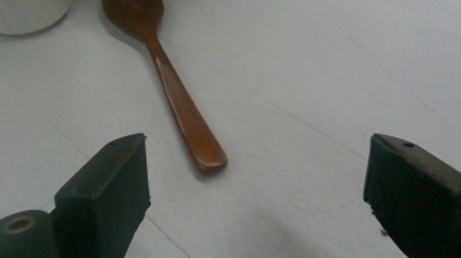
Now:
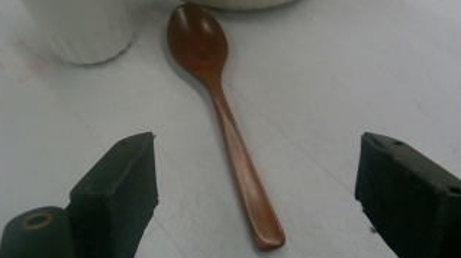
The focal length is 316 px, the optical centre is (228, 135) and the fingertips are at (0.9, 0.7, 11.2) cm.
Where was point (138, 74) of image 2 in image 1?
[76, 41]
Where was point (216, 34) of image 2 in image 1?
out of view
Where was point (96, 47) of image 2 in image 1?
[26, 13]
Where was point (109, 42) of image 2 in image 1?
[40, 9]
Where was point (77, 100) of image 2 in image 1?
[9, 68]
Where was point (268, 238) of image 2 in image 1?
[208, 161]
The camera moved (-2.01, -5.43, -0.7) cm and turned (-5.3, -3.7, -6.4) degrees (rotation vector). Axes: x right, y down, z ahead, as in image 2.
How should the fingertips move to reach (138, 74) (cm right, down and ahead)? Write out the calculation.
Same point in image 1: (76, 41)
Lens distortion: small
Corrected for the turn = (76, 41) rotated by (5.3, 3.7, 6.4) degrees = (109, -4)
Shift in y = -4 - 74 = -78 px
Pixels from centre = -4 - 135 = -139 px
Depth = (focal length * move down - pixels from centre * move ahead) / shift = (316 * (-5.43) - (-139) * (-0.7)) / (-78) = (-1715.88 - 97.3) / (-78) = -1813.18 / (-78) = 23.2 cm
Right of the camera = (x - centre x) * depth / focal length = (138 - 228) * 23.2 / 316 = -6.6 cm
Down from the camera = (y - centre y) * depth / focal length = (74 - 135) * 23.2 / 316 = -4.5 cm
From the fingertips = (right, down, depth) - fingertips = (-6.6, -4.5, 23.2) - (0.9, 0.7, 11.2) = (-7.5, -5.2, 12.0) cm
Between the fingers? no
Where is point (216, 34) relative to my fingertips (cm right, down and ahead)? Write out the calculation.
Same point in image 1: out of view, so can't triangulate
Depth ≈ 22.2 cm
Right of the camera = (x - centre x) * depth / focal length = (216 - 228) * 22.2 / 316 = -0.8 cm
Down from the camera = (y - centre y) * depth / focal length = (34 - 135) * 22.2 / 316 = -7.1 cm
From the fingertips = (right, down, depth) - fingertips = (-0.8, -7.1, 22.2) - (0.9, 0.7, 11.2) = (-1.7, -7.8, 11.0) cm
Between the fingers? no
